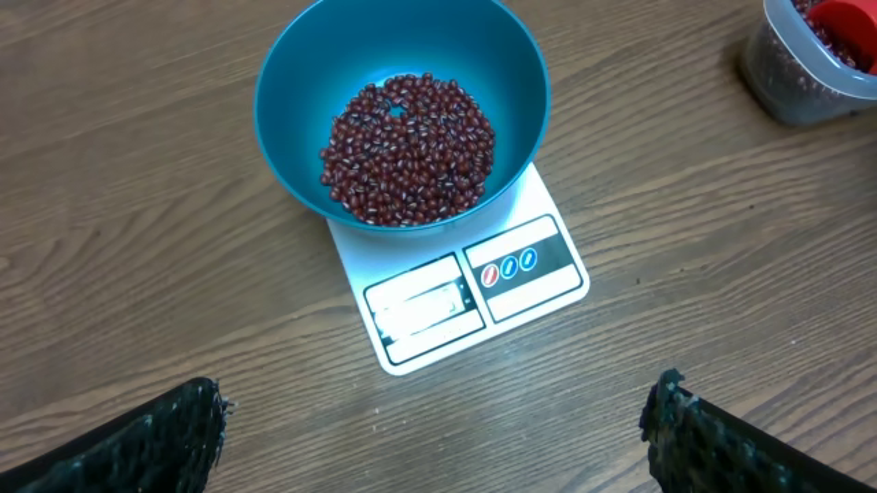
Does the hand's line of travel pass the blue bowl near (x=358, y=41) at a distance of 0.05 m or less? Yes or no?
no
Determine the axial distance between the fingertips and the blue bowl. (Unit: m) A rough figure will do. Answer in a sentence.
That'd be 0.26 m.
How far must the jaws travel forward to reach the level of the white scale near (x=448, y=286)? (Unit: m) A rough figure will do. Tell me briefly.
0.19 m ahead.
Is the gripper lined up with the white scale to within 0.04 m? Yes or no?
no
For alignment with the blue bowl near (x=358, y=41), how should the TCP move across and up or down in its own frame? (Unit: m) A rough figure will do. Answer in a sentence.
Go 0.06 m left and 0.07 m up.
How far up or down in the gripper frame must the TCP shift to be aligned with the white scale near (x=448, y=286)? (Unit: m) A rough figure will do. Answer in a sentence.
Move the gripper 0.08 m down.
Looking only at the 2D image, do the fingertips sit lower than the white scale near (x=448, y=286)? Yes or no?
Yes.
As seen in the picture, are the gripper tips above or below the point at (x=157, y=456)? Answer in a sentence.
The gripper tips appear above the point at (x=157, y=456) in the picture.
